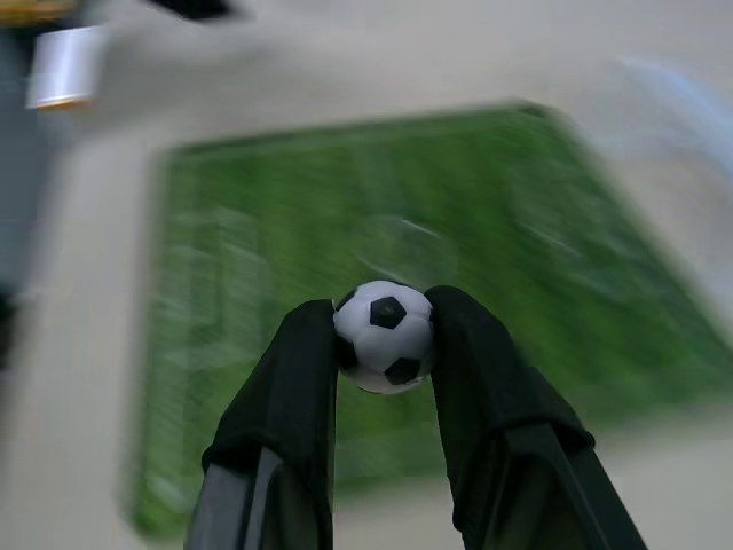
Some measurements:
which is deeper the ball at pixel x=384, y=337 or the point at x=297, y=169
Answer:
I think the point at x=297, y=169.
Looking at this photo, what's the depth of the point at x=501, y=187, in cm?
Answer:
23.3 centimeters from the camera.
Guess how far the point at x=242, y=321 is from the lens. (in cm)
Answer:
The point at x=242, y=321 sits about 18.7 centimeters away.
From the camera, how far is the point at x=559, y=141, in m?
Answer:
That's 0.252 meters.
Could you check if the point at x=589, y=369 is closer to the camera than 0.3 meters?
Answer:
Yes.
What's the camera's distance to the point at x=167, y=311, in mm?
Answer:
It's roughly 191 millimeters from the lens.
